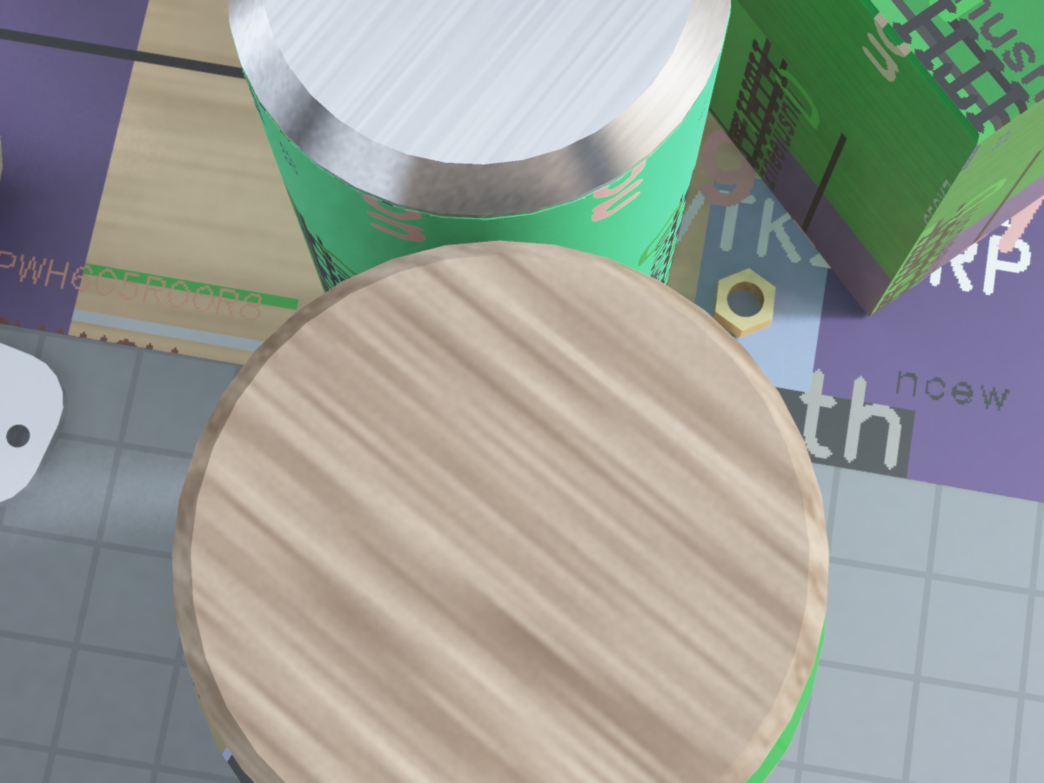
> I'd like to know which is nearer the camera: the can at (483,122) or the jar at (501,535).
I'd say the jar.
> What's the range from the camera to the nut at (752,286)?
The depth is 32.3 cm.
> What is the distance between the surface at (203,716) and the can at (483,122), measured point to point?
15.1 cm or so.
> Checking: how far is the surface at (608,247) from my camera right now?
It's 21.6 cm away.
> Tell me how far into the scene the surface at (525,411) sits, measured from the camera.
About 16.9 cm from the camera.
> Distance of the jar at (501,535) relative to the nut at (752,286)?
approx 16.5 cm
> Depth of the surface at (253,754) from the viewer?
Roughly 16.2 cm.
